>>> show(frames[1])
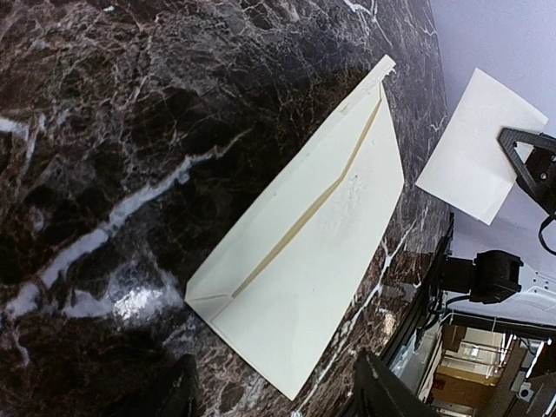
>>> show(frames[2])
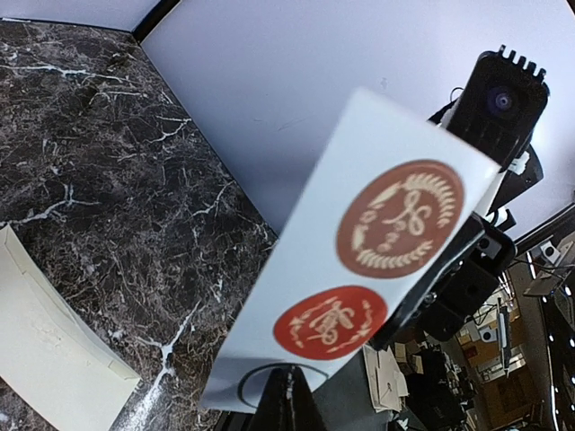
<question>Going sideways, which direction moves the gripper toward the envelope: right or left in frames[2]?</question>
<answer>Left.</answer>
